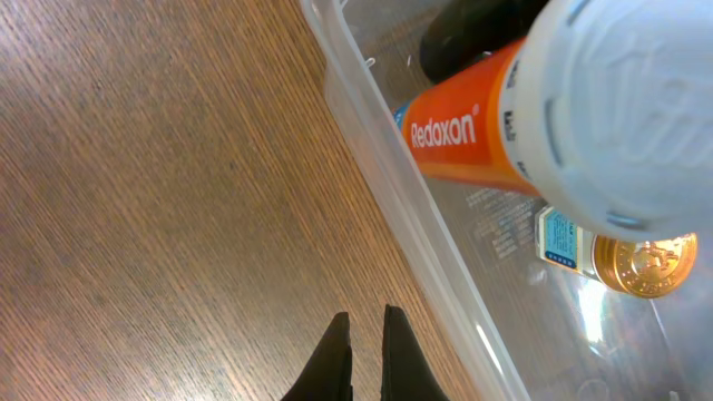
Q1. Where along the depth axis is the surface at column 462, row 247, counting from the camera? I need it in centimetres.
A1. Approximately 19.2 cm.

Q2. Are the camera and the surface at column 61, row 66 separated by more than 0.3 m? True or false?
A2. False.

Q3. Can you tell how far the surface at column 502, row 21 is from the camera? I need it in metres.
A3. Roughly 0.128 m.

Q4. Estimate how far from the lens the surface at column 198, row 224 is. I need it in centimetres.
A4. It's about 16.9 cm away.

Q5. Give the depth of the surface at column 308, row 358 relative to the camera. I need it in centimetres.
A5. About 18.5 cm from the camera.

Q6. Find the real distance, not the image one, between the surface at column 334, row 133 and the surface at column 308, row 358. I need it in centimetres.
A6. Approximately 11.5 cm.

